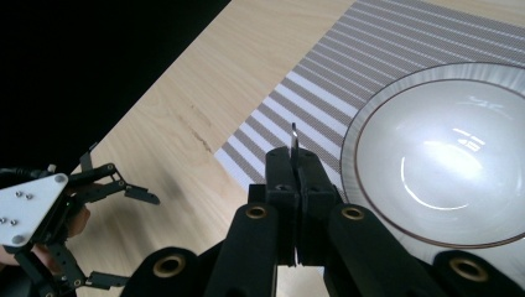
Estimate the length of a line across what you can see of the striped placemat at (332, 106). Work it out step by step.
Actual span ≈ 31.1 cm
Opposite edges: (232, 174), (468, 15)
Span in pixels = √((468 - 232)² + (174 - 15)²) = 285 px
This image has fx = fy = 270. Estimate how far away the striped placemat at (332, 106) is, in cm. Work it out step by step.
Distance from the camera = focal length × actual span / span in pixels = 270 × 31.1 / 285 = 29.5 cm
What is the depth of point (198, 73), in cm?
43.1
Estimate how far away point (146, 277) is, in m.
0.053
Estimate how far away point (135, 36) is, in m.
0.535
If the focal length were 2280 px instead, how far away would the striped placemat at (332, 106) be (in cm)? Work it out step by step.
Distance from the camera = focal length × actual span / span in pixels = 2280 × 31.1 / 285 = 248.8 cm
